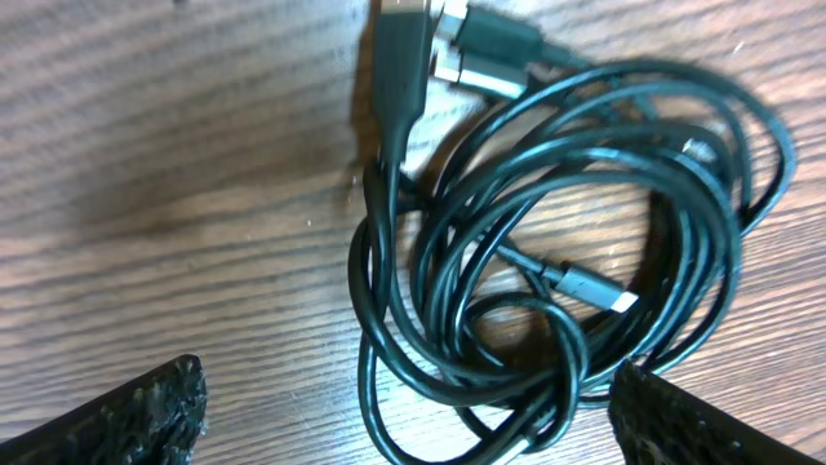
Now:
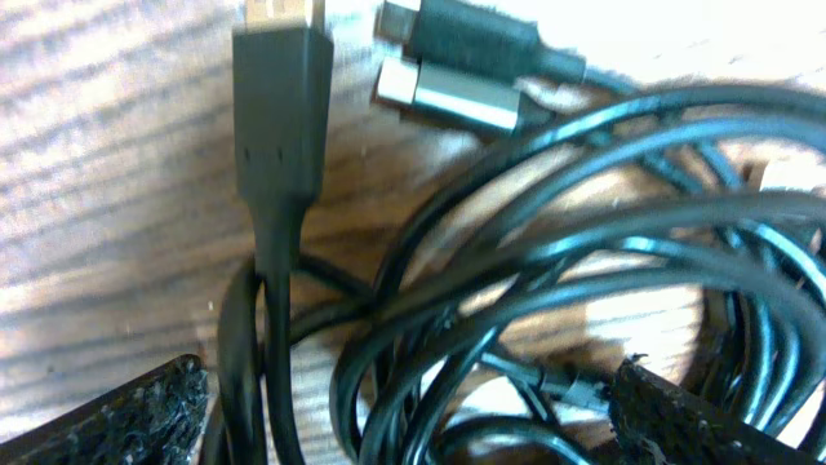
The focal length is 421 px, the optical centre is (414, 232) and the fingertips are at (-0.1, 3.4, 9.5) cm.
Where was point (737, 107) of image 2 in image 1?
[661, 74]
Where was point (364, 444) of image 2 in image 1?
[429, 296]
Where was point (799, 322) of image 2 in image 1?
[704, 226]
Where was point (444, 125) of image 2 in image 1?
[473, 94]
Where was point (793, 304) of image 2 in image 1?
[705, 210]
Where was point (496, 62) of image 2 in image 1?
[513, 53]
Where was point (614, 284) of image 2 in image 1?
[601, 177]
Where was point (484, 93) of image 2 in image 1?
[506, 73]
